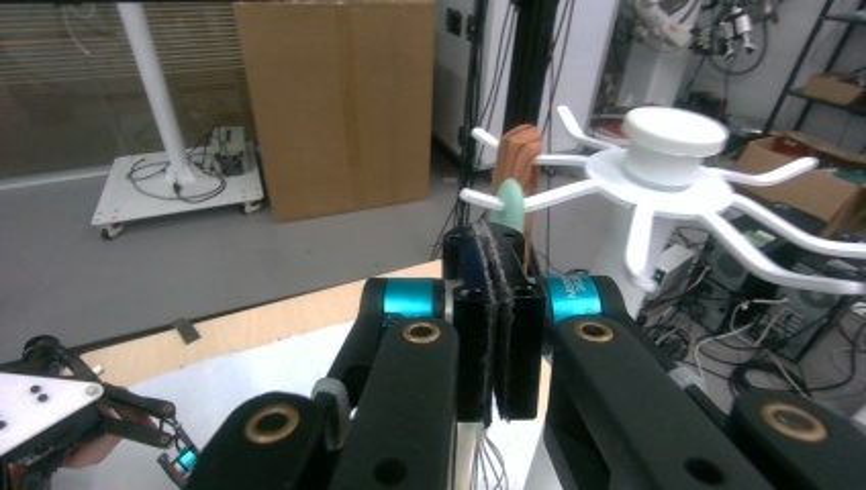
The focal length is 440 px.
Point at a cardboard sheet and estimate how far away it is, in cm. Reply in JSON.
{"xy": [338, 101], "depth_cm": 178.9}
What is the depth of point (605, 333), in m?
0.07
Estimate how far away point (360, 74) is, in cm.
176.5
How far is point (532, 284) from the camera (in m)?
0.08
